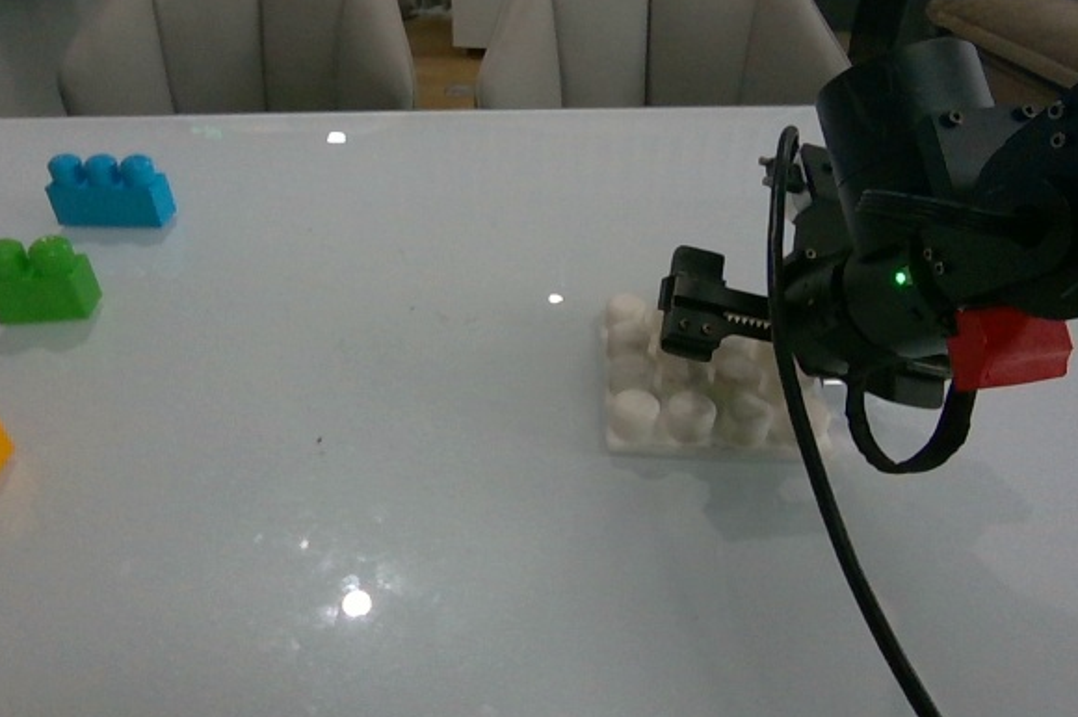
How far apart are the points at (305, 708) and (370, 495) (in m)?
0.117
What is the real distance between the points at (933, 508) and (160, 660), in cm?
41.3
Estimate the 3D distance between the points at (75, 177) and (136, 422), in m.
0.265
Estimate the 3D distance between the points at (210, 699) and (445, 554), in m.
0.122
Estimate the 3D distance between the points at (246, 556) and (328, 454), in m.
0.070
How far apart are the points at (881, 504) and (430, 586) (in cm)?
25.6
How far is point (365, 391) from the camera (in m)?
0.477
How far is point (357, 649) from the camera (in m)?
0.333
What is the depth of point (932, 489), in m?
0.404
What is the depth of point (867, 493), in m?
0.413
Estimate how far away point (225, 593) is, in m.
0.353
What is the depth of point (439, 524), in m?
0.390
